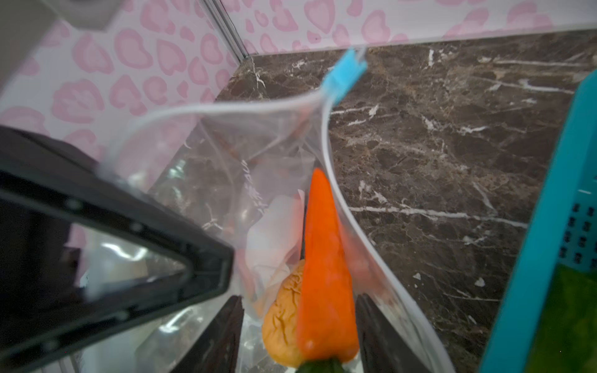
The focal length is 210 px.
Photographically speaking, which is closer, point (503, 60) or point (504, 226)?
point (504, 226)

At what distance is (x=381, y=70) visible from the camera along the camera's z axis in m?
0.38

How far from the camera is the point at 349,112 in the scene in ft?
1.18

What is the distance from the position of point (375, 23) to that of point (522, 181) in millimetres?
368

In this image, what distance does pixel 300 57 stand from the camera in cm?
49.9

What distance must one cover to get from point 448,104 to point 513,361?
11.54 inches

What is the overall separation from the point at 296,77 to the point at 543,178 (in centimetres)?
42.1

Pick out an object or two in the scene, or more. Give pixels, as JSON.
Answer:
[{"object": "carrot", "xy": [326, 258]}]

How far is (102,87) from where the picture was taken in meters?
0.44

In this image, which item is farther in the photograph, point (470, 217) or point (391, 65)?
point (391, 65)

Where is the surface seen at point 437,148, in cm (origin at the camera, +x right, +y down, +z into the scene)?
(18.4, -4.6, 27.3)

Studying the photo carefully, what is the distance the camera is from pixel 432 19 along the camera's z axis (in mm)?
370

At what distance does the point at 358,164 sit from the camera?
0.31 m

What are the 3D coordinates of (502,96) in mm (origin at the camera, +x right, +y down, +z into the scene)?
(268, -110, 273)

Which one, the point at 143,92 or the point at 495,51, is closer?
the point at 495,51

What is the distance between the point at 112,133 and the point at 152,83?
0.465 ft

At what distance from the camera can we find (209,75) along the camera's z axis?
1.983 ft

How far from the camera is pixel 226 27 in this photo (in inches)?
22.93
